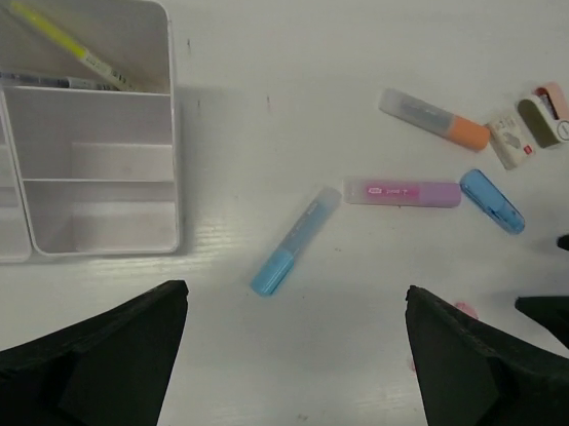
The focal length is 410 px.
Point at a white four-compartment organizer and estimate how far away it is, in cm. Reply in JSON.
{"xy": [80, 163], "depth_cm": 33.9}
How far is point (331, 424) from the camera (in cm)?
38.2
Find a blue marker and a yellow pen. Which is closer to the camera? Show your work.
Blue marker: at (276, 268), depth ≈ 35.8 cm
Yellow pen: at (30, 16), depth ≈ 23.0 cm
Compare the depths: 23.0 < 35.8
Answer: yellow pen
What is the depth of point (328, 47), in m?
0.39
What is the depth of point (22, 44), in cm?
23.7
